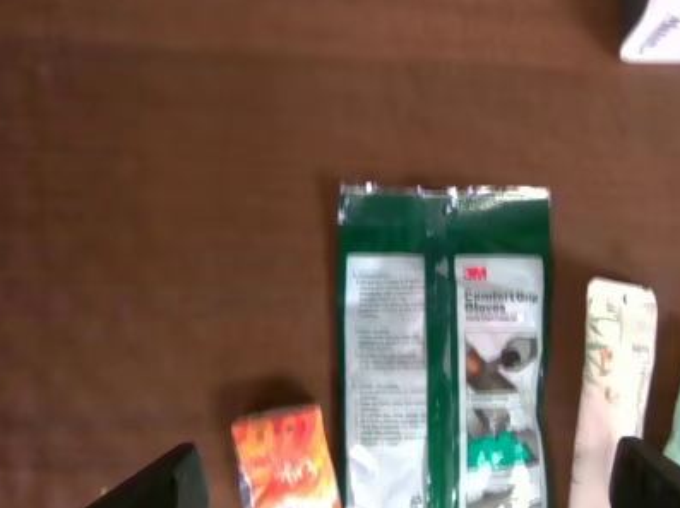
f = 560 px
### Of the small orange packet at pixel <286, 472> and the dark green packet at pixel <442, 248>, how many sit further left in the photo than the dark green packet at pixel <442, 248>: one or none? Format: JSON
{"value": "one"}

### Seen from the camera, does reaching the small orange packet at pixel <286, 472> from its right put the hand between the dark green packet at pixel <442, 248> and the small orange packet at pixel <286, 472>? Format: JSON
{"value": "yes"}

